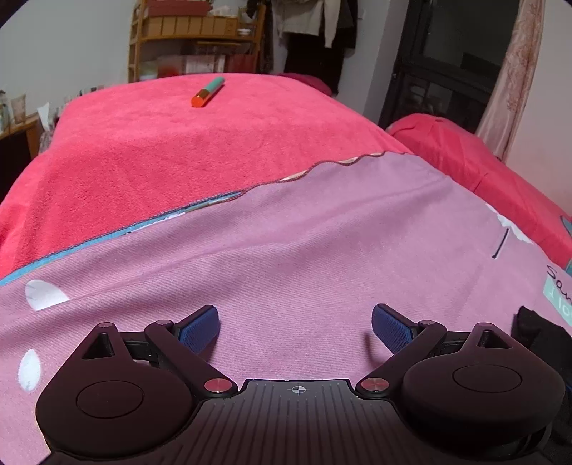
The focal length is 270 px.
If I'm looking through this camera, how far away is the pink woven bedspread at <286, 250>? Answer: around 7.6 inches
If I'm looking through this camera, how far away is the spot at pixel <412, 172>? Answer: around 13.8 inches
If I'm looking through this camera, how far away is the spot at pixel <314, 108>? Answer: around 13.7 inches
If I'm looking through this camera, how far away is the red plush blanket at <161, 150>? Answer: around 7.9 inches
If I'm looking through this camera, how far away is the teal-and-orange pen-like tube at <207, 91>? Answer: around 10.8 inches
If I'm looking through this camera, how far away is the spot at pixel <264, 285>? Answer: around 7.0 inches
